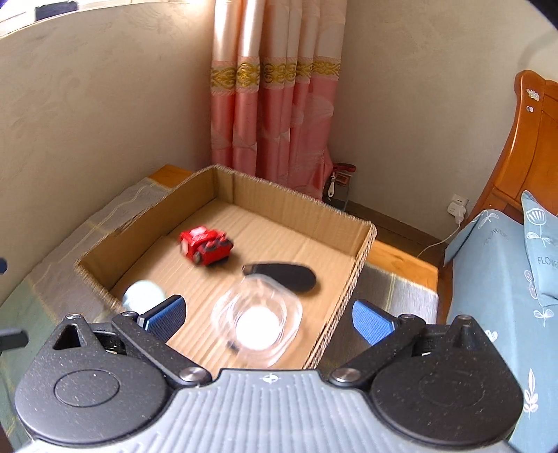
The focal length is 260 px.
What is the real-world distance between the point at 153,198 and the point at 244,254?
0.685 feet

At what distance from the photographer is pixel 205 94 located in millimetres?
539

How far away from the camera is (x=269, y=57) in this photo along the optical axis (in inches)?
18.46

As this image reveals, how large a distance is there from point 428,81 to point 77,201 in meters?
1.180

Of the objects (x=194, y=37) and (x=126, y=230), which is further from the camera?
(x=194, y=37)

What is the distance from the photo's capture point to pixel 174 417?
41 mm

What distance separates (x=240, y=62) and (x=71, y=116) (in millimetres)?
331

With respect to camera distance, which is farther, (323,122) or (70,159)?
(323,122)

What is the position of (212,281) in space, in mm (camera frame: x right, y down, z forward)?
(-67, 50, 297)

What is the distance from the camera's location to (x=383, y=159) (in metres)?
1.052

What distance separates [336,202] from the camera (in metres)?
1.039

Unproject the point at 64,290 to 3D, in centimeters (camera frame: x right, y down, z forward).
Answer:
(-28.9, 7.3, 27.6)

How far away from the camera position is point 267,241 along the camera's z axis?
0.356 m

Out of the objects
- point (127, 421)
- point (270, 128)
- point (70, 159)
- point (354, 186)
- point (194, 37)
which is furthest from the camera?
point (354, 186)

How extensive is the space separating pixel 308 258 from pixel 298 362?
14.6cm

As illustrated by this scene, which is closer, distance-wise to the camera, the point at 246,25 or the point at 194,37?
the point at 246,25

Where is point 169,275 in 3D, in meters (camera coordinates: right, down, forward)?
(-0.121, 0.045, 0.296)

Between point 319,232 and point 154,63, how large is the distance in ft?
1.425

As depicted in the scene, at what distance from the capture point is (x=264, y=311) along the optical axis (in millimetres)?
236

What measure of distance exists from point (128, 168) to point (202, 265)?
0.289 m

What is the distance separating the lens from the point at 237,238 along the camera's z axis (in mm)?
353

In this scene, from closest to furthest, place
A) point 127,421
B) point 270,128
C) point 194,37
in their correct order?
point 127,421 < point 194,37 < point 270,128

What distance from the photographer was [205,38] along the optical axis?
0.440 meters
